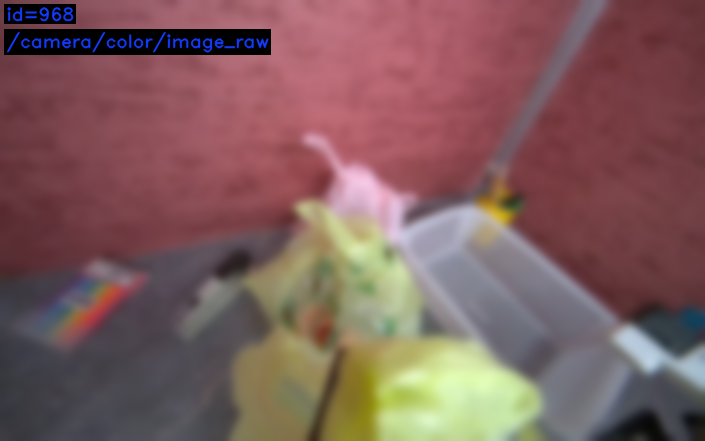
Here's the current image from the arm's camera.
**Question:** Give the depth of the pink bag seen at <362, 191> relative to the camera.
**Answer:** Looks like 17.6 inches.

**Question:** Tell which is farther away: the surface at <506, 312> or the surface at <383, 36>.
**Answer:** The surface at <506, 312> is further.

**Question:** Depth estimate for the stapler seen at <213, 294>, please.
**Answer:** It's roughly 15.9 inches from the lens.

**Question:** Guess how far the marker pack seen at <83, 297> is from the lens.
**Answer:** 15.4 inches.

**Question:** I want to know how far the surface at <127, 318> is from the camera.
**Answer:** I'd say 15.6 inches.

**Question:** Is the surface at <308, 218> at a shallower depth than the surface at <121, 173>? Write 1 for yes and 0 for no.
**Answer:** 1

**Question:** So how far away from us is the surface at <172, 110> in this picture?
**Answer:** Estimated at 14.6 inches.

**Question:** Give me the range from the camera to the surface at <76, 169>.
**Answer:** The camera is 14.6 inches from the surface at <76, 169>.

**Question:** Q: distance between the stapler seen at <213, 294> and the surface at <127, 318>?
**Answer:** About 5.5 inches apart.

